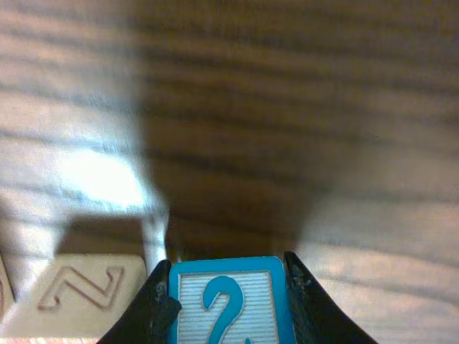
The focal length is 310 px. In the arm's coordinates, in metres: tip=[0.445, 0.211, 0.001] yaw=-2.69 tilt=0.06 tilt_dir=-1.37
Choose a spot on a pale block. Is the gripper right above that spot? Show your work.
Pale block: pixel (76, 302)
Spot straight below the gripper: (218, 284)
Offset right in the image ≈ -0.037 m
Offset up in the image ≈ 0.004 m
Image right, in the arm's axes = (cos(yaw), sin(yaw)) = (cos(-2.69), sin(-2.69)) = (-0.900, -0.436)
Image up, in the arm's axes = (-sin(yaw), cos(yaw)) = (0.436, -0.900)
Move = offset right · image right + offset up · image up = -0.037 · (-0.900, -0.436) + 0.004 · (0.436, -0.900) = (0.035, 0.013) m
Goal = tip + move = (0.445, 0.211) + (0.035, 0.013) = (0.480, 0.224) m
Length of the move = √(0.035² + 0.013²) = 0.037 m
Lined up (within 0.02 m)? 0.037 ≥ 0.02, so no
